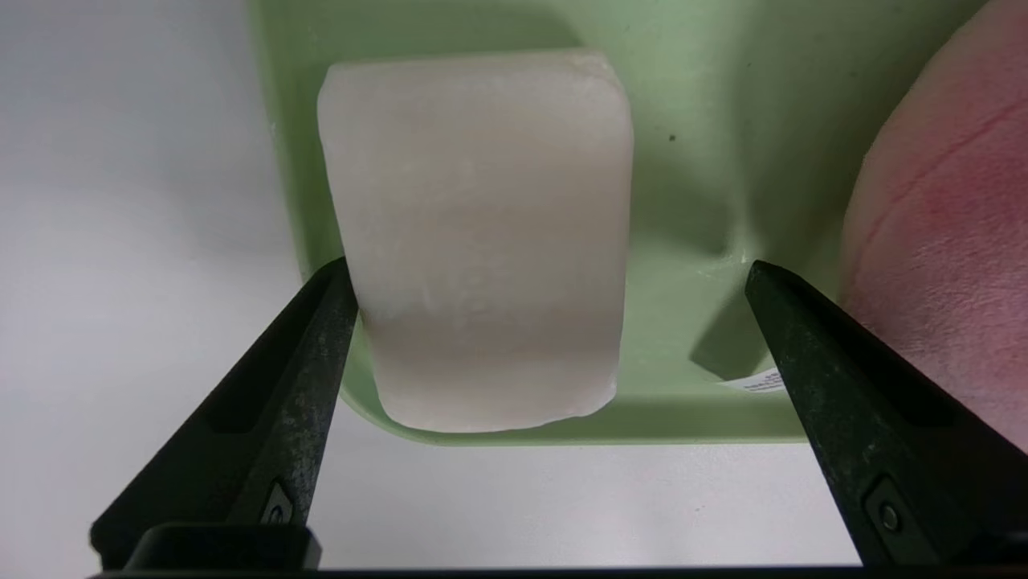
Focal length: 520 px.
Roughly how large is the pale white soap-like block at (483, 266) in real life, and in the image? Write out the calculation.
Actual span: about 8.4 cm
Edge pixels: (471, 56), (493, 430)
Span in the image = sqrt((493 - 471)^2 + (430 - 56)^2) = 375 px
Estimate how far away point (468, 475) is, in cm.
18.0
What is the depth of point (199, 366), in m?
0.156
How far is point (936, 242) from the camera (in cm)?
8.3
